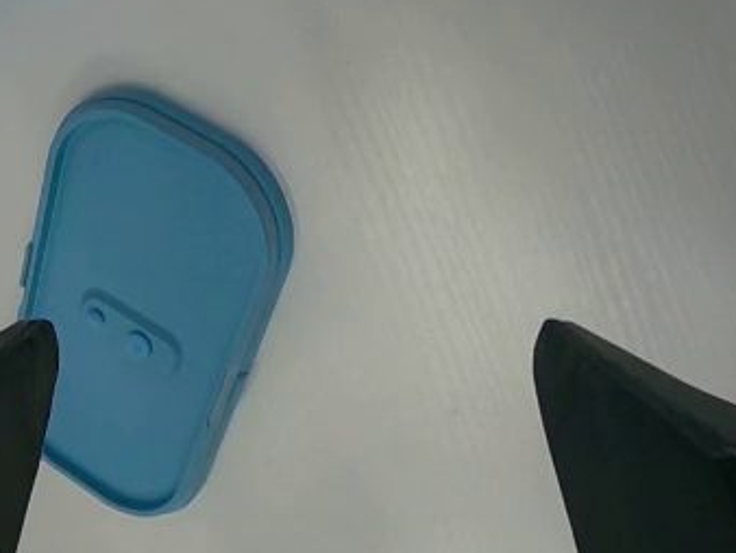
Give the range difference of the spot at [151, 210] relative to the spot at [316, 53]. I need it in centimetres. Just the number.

4.1

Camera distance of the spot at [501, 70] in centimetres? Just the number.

24.3

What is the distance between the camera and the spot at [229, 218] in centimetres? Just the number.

29.0

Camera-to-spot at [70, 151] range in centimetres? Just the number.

30.6

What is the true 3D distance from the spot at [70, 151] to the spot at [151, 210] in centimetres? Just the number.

3.9

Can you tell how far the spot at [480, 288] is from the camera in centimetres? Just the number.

27.4

